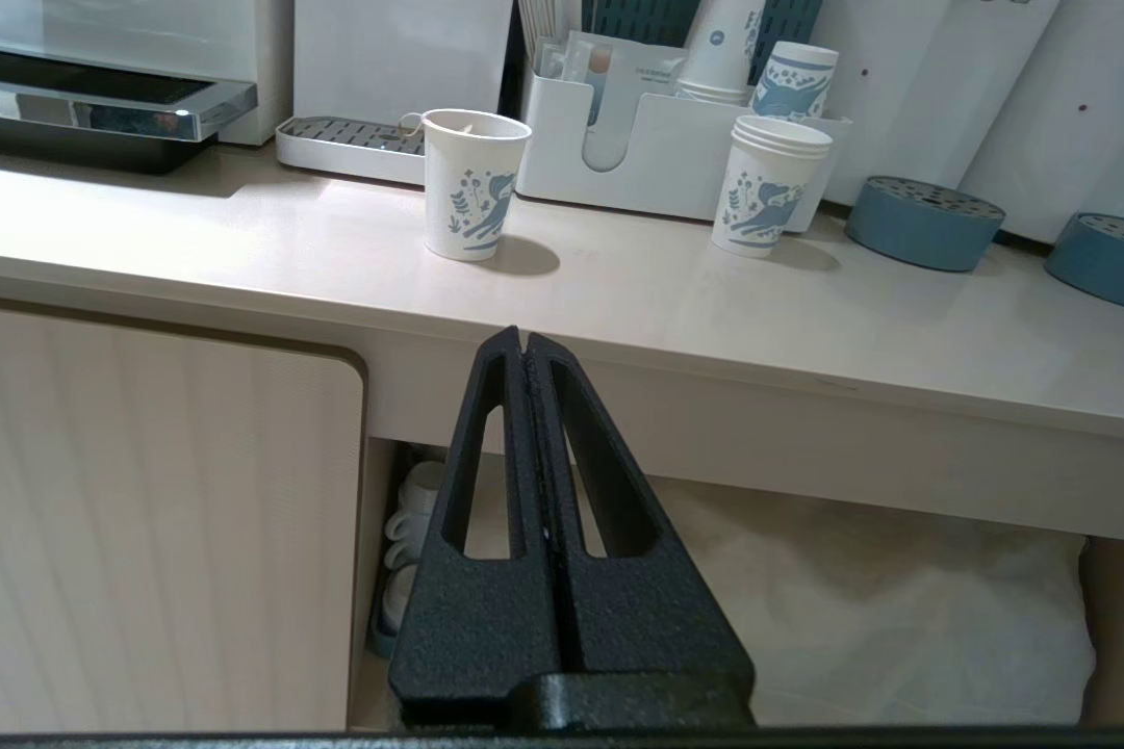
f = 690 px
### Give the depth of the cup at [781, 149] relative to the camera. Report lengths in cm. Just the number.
51.7

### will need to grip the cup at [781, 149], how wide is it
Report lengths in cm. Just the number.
6.0

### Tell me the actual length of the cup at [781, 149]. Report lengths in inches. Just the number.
4.4

